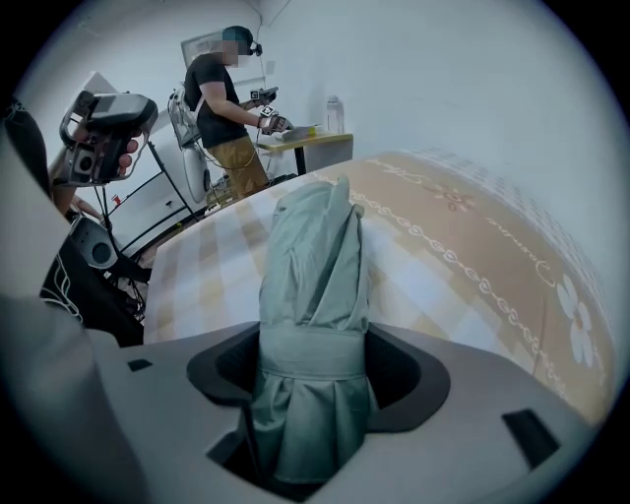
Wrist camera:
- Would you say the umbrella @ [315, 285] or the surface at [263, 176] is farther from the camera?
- the surface at [263, 176]
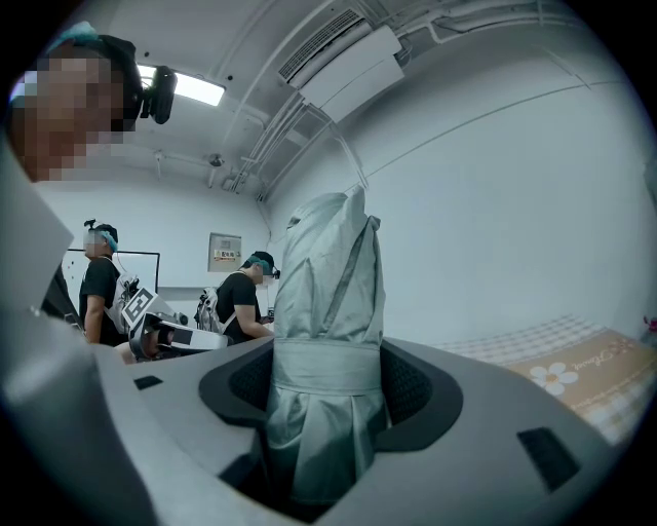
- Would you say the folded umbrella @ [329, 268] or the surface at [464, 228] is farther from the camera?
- the surface at [464, 228]
